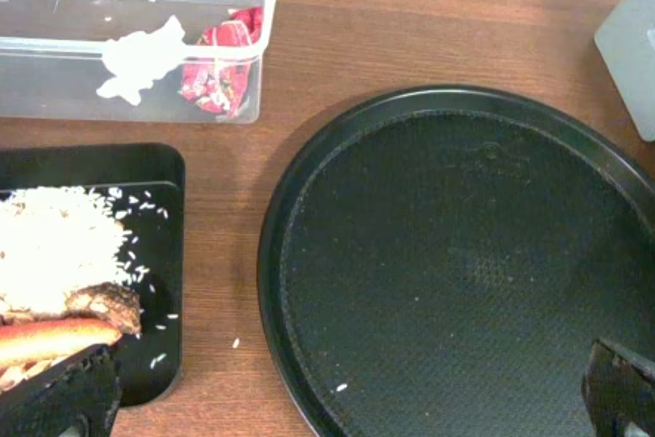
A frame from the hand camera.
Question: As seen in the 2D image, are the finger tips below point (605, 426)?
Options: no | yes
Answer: no

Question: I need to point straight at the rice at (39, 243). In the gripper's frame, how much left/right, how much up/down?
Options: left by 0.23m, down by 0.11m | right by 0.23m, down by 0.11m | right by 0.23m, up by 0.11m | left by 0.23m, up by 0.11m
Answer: left by 0.23m, down by 0.11m

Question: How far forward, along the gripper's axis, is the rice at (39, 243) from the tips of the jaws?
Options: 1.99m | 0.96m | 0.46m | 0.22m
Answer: 0.22m

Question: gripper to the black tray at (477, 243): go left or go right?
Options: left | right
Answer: right

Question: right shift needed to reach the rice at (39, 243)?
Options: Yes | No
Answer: No

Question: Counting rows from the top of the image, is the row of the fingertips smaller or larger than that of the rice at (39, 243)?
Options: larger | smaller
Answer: larger

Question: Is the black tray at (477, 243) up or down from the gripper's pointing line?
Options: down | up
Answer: down

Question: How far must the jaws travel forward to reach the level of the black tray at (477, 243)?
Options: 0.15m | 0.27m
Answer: 0.27m

